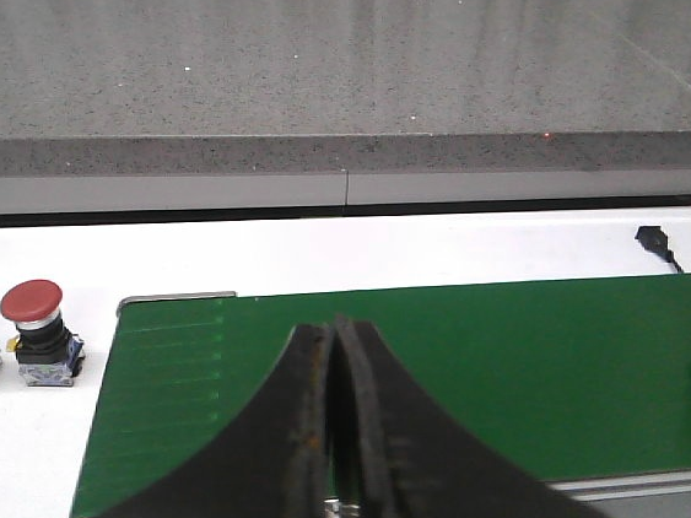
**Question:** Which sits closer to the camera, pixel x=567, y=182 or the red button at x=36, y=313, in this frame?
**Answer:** The red button at x=36, y=313 is nearer.

